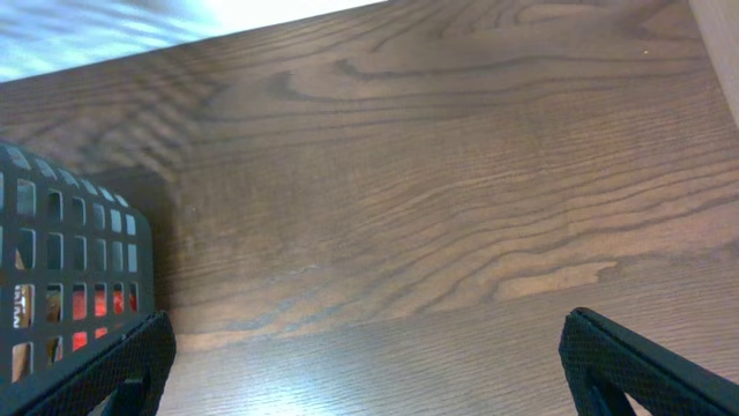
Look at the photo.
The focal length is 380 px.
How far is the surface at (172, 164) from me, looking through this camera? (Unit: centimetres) Approx. 42.1 centimetres
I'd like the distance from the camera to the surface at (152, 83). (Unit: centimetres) Approx. 44.2 centimetres
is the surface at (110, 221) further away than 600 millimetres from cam No
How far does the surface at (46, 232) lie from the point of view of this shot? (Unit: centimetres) Approx. 25.5 centimetres
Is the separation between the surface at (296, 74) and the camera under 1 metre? Yes
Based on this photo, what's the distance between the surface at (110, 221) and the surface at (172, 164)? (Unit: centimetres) Approx. 11.1 centimetres
